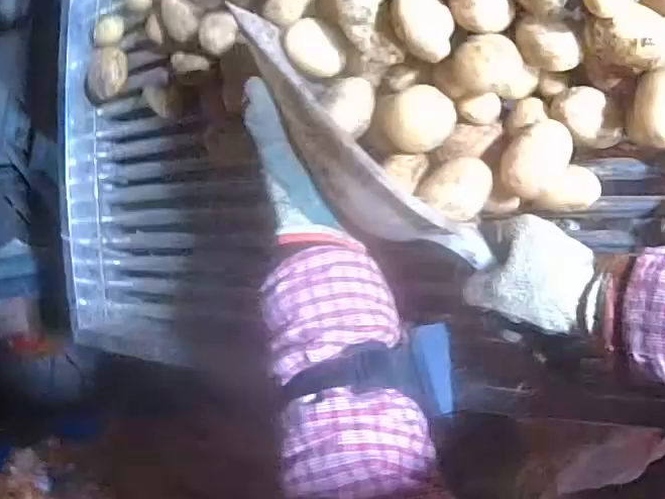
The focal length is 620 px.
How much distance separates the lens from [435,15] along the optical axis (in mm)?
427

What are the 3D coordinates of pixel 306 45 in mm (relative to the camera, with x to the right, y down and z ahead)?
(-24, -170, 501)

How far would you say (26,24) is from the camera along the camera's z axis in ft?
8.465

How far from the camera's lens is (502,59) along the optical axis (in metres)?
0.430

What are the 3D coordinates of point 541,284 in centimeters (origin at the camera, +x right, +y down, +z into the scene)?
(13.5, 2.3, 38.7)

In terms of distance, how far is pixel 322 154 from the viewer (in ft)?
1.414

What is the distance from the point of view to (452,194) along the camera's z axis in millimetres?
460

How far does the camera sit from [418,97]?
18.54 inches

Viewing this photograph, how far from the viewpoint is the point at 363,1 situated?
45.2 centimetres

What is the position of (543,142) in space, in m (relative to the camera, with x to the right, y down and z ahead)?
(0.154, -0.080, 0.435)

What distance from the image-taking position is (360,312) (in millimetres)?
427

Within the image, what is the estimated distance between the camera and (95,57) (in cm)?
82.1
